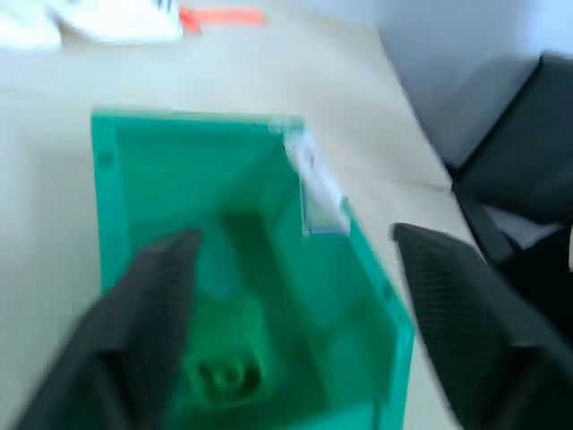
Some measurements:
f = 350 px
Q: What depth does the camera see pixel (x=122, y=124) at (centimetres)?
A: Maybe 17.5 centimetres.
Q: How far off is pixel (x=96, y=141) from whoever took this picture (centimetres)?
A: Somewhere near 16.7 centimetres.
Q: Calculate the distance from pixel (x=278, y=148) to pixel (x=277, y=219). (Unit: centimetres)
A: roughly 4.8 centimetres
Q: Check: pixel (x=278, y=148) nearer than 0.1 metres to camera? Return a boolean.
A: false
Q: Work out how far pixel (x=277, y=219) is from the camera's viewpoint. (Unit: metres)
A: Pixel (x=277, y=219) sits about 0.239 metres away.
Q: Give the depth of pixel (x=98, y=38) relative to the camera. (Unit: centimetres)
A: Depth: 35.8 centimetres.
